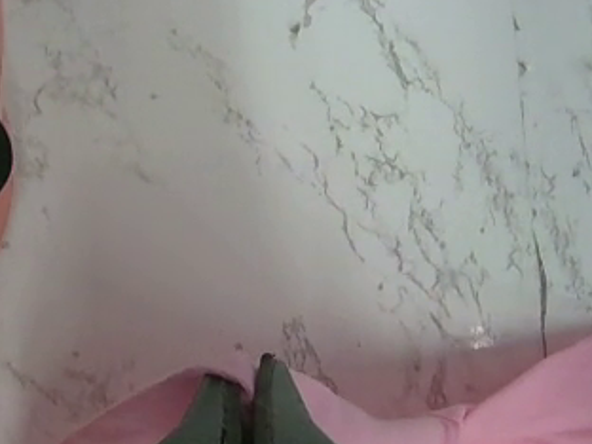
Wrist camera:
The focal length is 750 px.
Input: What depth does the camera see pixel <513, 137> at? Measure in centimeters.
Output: 43.7
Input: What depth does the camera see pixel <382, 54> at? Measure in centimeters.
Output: 41.0
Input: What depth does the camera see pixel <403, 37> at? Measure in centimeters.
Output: 41.6
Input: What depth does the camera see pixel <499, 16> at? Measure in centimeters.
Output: 43.9
